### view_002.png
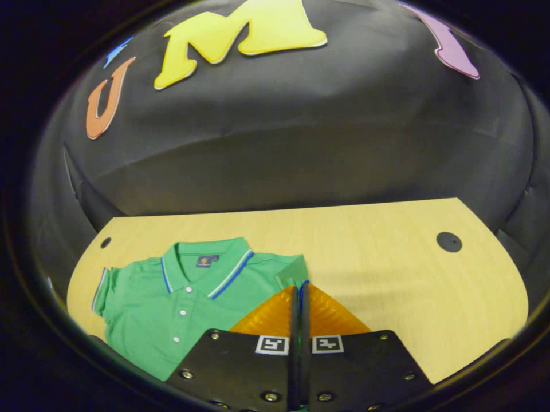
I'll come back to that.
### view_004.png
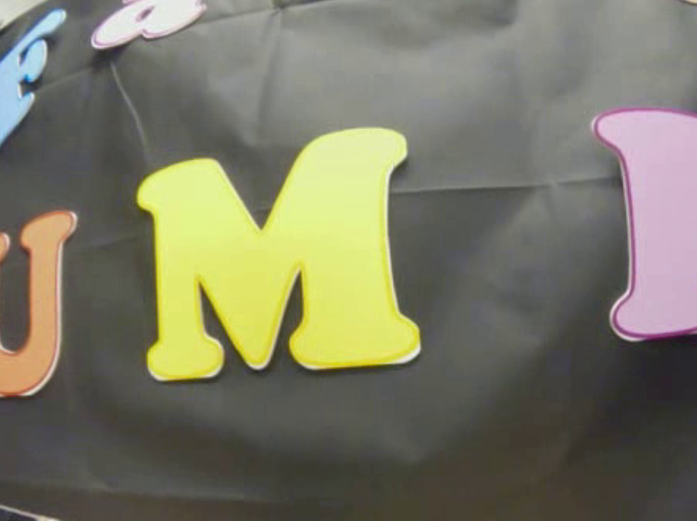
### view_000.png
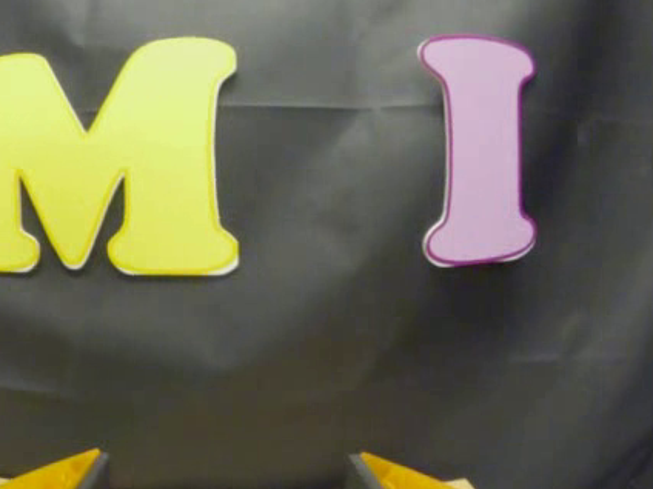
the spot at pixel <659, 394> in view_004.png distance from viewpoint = 19 in.
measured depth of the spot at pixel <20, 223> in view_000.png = 20 in.
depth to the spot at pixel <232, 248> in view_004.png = 24 in.
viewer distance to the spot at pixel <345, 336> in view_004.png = 22 in.
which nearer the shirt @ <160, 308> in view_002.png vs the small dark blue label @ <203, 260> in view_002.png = The shirt.
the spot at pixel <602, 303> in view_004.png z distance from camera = 20 in.
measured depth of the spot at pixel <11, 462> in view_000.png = 20 in.
